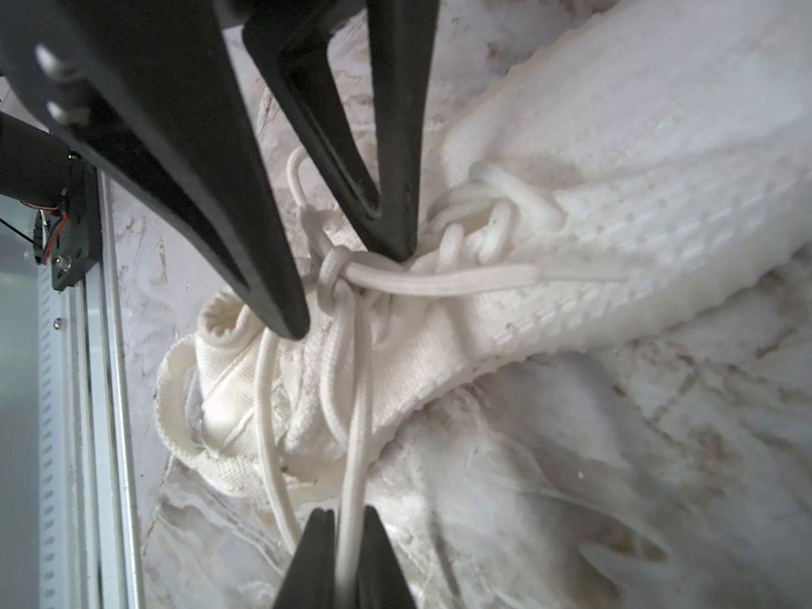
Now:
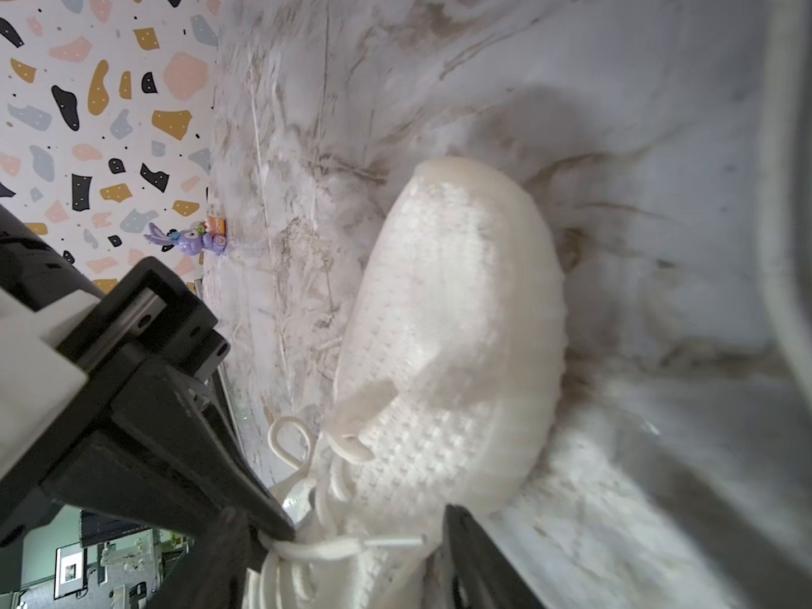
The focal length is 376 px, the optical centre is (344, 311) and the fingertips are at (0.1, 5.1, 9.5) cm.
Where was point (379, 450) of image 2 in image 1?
[584, 220]
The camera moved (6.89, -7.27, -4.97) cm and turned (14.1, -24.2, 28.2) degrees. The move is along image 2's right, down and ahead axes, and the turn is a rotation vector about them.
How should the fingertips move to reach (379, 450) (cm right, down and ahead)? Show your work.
In image 1: (584, 220)
Lens distortion: small
Without the rotation = (584, 220) rotated by (-14.1, 24.2, -28.2) degrees = (773, 111)
Parallax in x = 773 - 379 = 394 px
Pixels from centre = 773 - 344 = 429 px
Depth = (focal length × move right - pixels from centre × move ahead) / parallax = (376 × 6.89 - 429 × (-4.97)) / 394 = (2590.64 - (-2132.13)) / 394 = 4722.77 / 394 = 12.0 cm
Right of the camera ≈ 1.1 cm
Down from the camera ≈ 4.1 cm
From the fingertips = (right, down, depth) - fingertips = (1.1, 4.1, 12.0) - (0.1, 5.1, 9.5) = (1.0, -1.0, 2.5) cm
Would closing now pinch that exact spot? no
